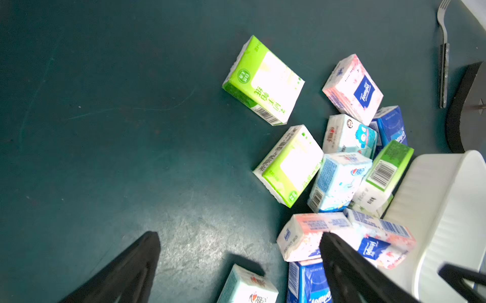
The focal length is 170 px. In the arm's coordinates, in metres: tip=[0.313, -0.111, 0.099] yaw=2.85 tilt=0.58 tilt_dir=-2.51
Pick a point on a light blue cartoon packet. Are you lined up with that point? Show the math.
Light blue cartoon packet: at (348, 137)
Going straight down, the gripper lands at: (209, 198)
Offset right in the picture ~ 0.164 m
Offset up in the picture ~ 0.061 m
Picture right, in the arm's axes = (cos(yaw), sin(yaw)) = (cos(2.85), sin(2.85)) = (-0.958, 0.287)
Picture up, in the arm's axes = (-sin(yaw), cos(yaw)) = (-0.287, -0.958)
Move = offset right * picture right + offset up * picture up = 0.164 * (-0.958, 0.287) + 0.061 * (-0.287, -0.958) = (-0.175, -0.011) m
Goal = tip + move = (0.313, -0.111) + (-0.175, -0.011) = (0.138, -0.122) m
Distance to move = sqrt((-0.175)**2 + (-0.011)**2) = 0.175 m
Lined up (within 0.02 m)? 0.175 >= 0.02, so no
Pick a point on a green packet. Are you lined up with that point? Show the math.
Green packet: at (260, 81)
Going straight down, the gripper lands at: (209, 198)
Offset right in the picture ~ 0.044 m
Offset up in the picture ~ 0.109 m
Picture right, in the arm's axes = (cos(yaw), sin(yaw)) = (cos(2.85), sin(2.85)) = (-0.958, 0.287)
Picture up, in the arm's axes = (-sin(yaw), cos(yaw)) = (-0.287, -0.958)
Move = offset right * picture right + offset up * picture up = 0.044 * (-0.958, 0.287) + 0.109 * (-0.287, -0.958) = (-0.073, -0.092) m
Goal = tip + move = (0.313, -0.111) + (-0.073, -0.092) = (0.240, -0.203) m
Distance to move = sqrt((-0.073)**2 + (-0.092)**2) = 0.117 m
Lined up (within 0.02 m)? 0.117 >= 0.02, so no
